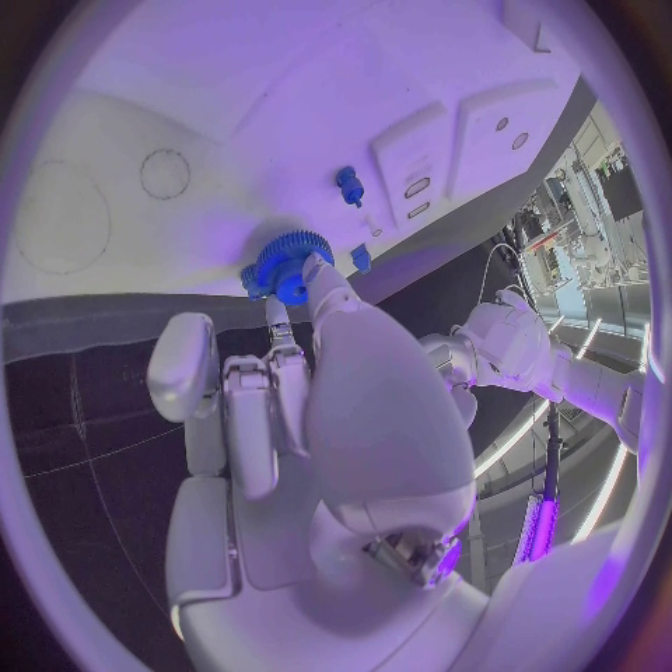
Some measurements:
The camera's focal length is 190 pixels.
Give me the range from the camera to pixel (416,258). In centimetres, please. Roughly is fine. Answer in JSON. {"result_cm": 35}
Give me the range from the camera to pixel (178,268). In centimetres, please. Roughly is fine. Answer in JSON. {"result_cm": 11}
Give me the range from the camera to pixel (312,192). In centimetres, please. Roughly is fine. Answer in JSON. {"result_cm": 11}
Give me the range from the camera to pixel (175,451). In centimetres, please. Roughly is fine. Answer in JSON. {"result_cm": 49}
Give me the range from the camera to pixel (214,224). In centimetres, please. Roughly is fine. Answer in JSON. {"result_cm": 9}
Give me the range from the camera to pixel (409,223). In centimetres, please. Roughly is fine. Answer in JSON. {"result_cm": 19}
